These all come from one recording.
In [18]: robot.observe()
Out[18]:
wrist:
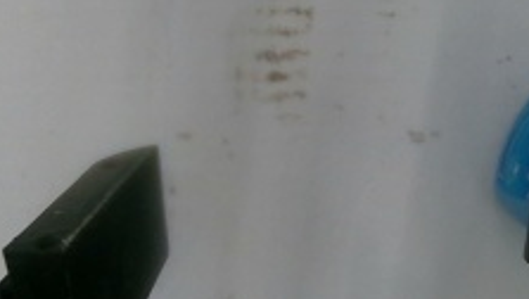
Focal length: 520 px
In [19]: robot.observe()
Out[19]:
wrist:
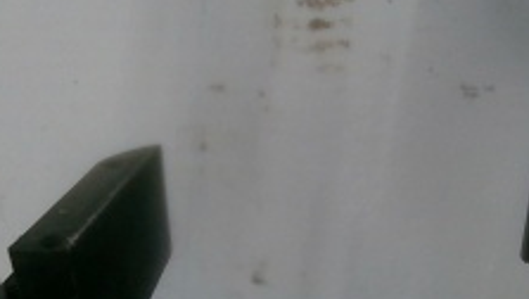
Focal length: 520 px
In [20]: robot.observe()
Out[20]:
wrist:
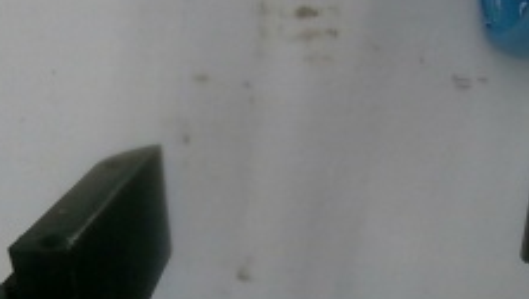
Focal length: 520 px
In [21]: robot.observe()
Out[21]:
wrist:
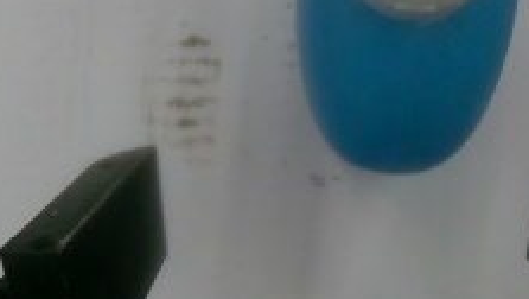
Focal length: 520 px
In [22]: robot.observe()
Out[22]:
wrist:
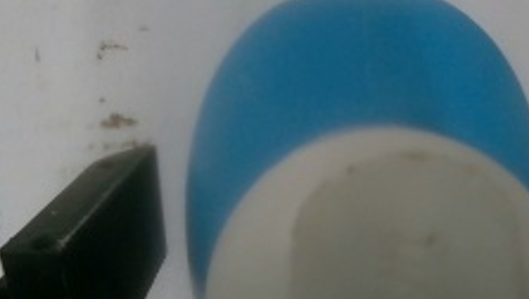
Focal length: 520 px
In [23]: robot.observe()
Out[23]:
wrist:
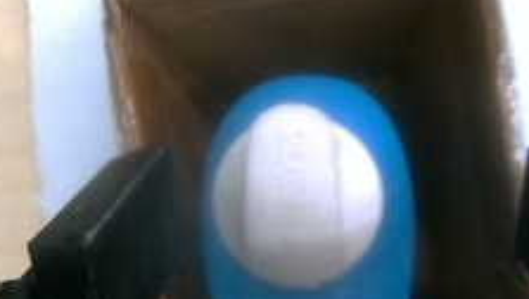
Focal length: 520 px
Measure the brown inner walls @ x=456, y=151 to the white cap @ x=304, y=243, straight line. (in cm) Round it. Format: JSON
{"answer_cm": 10}
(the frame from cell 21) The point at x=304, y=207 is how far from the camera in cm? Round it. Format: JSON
{"answer_cm": 28}
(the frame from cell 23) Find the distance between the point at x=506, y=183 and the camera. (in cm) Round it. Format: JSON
{"answer_cm": 12}
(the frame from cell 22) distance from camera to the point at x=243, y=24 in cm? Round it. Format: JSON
{"answer_cm": 23}
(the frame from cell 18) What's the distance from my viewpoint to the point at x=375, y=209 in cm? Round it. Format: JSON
{"answer_cm": 27}
